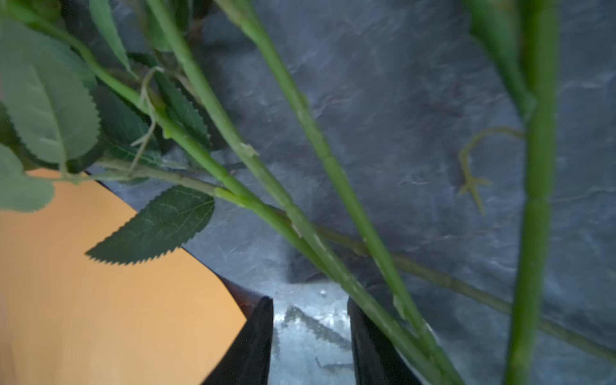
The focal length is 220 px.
[request] Which way, left or right, is the wrong direction to pan the camera to centre the orange paper near [99, 324]?
[reply] right
[request] After a vertical flip (top swapped with bottom), which half of the image would the green stem near [531, 289] be in, right or left?
[reply] right
